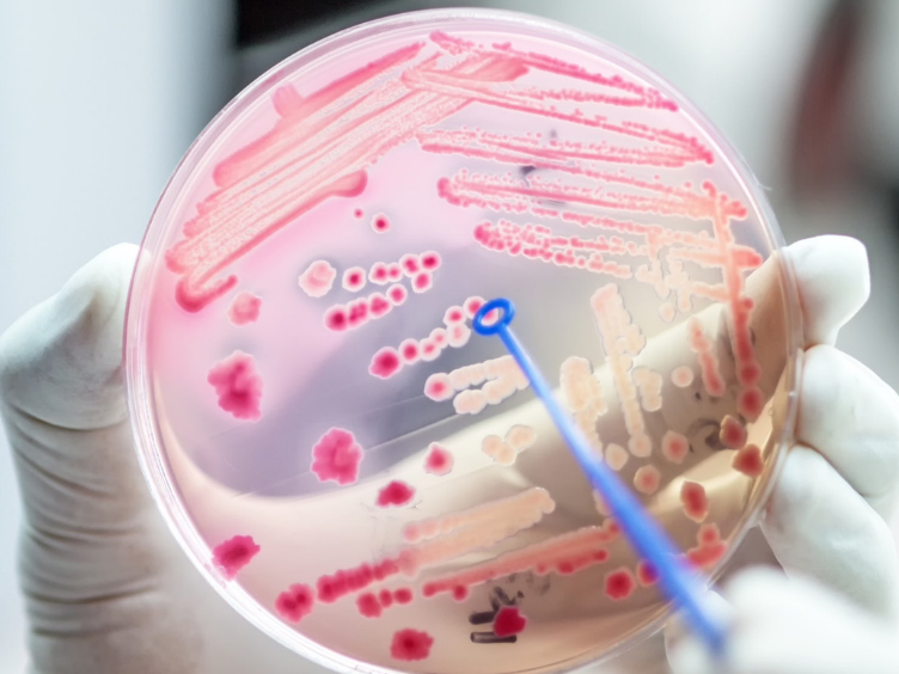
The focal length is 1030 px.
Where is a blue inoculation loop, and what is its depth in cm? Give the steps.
Position in the image: (612, 490)
Opposite edges: (483, 306), (720, 653)
Size in the image = √((720 - 483)² + (653 - 306)²) = 420 px
Actual size ≈ 5.4 cm
Distance = focal length · actual size / size in the image = 1030 · 5.4 / 420 = 13.2 cm
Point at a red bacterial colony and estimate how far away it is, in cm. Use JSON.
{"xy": [238, 386], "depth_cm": 14.3}
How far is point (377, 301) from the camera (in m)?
0.14
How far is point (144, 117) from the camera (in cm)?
19.6
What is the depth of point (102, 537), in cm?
15.7
